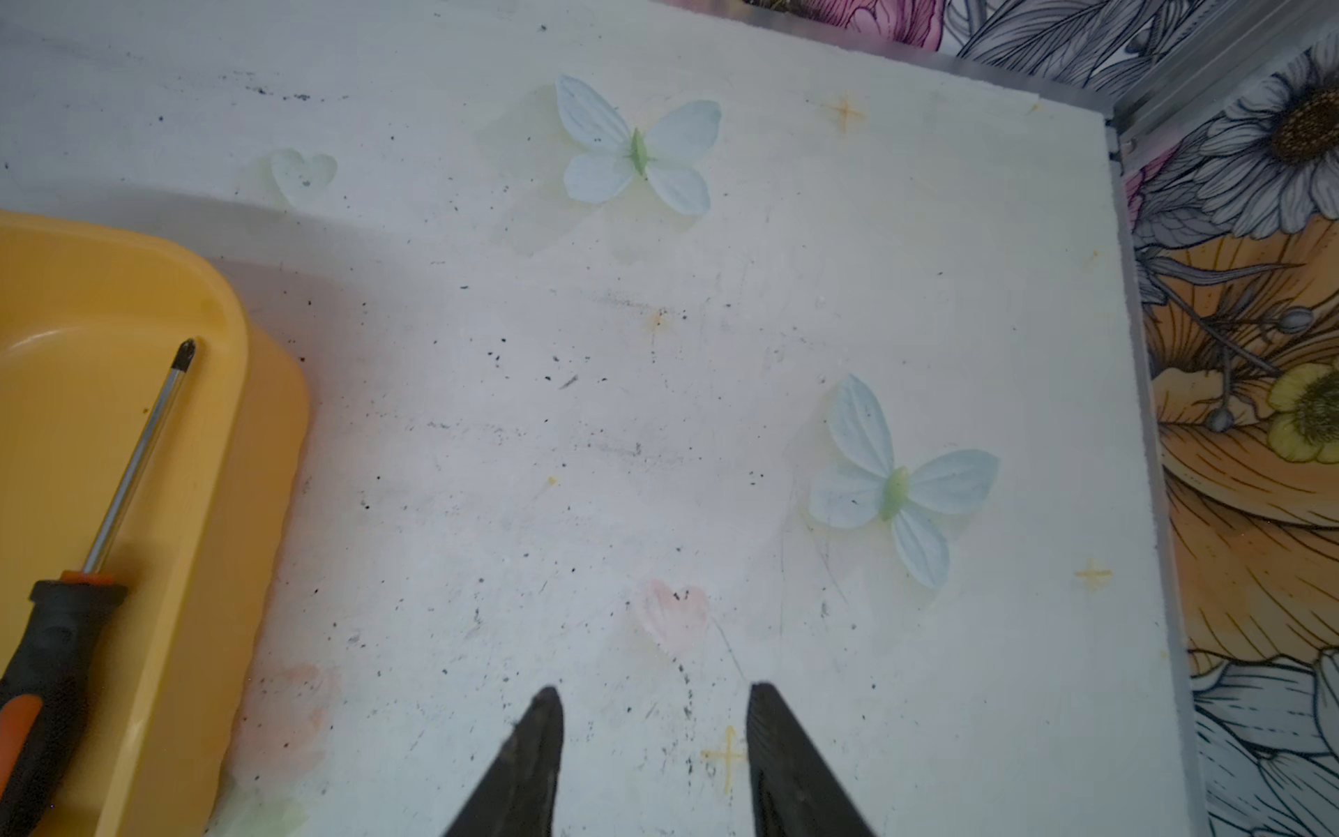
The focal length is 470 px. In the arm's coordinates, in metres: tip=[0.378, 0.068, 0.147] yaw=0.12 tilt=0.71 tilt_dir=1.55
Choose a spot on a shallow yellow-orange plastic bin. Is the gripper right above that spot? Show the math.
Shallow yellow-orange plastic bin: at (104, 294)
Where the gripper would land: (628, 614)
Offset right in the image ≈ -0.237 m
Offset up in the image ≈ 0.130 m
Image right, in the arm's axes = (cos(yaw), sin(yaw)) = (cos(0.12), sin(0.12)) = (0.993, 0.120)
Image up, in the arm's axes = (-sin(yaw), cos(yaw)) = (-0.120, 0.993)
Move = offset right · image right + offset up · image up = -0.237 · (0.993, 0.120) + 0.130 · (-0.120, 0.993) = (-0.251, 0.101) m
New position = tip + move = (0.378, 0.068) + (-0.251, 0.101) = (0.127, 0.169) m
Distance to move = √((-0.251)² + 0.101²) = 0.271 m
Lined up (within 0.02 m)? 0.271 ≥ 0.02, so no
